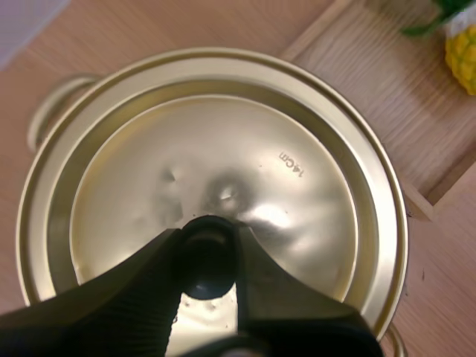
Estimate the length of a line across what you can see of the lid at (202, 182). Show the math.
Actual span ≈ 17.2 cm
Endpoints: (32, 165), (402, 203)
Span in pixels = √((402 - 32)² + (203 - 165)²) = 372 px
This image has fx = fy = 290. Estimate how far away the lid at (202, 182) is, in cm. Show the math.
Depth = focal length × actual span / span in pixels = 290 × 17.2 / 372 = 13.4 cm
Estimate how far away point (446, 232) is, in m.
0.229
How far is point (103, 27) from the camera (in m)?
0.214
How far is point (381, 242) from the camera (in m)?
0.136
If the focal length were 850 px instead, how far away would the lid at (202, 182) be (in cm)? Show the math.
Depth = focal length × actual span / span in pixels = 850 × 17.2 / 372 = 39.3 cm
